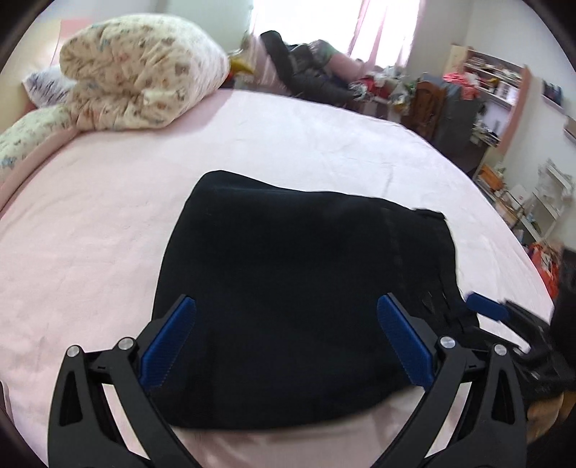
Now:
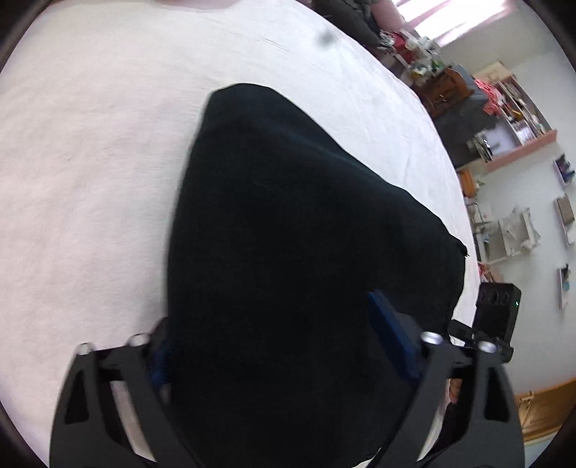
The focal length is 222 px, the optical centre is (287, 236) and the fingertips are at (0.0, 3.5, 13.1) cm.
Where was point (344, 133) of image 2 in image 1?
[307, 181]
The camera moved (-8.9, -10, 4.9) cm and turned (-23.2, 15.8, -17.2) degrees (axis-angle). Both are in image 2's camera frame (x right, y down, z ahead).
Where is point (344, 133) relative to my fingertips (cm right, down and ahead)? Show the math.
Match in image 1: (307, 181)
Lens distortion: too large to triangulate
Estimated depth ≈ 27.1 cm
Right of the camera ≈ 7.8 cm
Down from the camera ≈ -14.0 cm
From the fingertips = (right, down, depth) − fingertips = (7.8, -14.0, 27.1) − (0.0, 3.5, 13.1) = (7.8, -17.5, 14.0) cm
Between the fingers? no
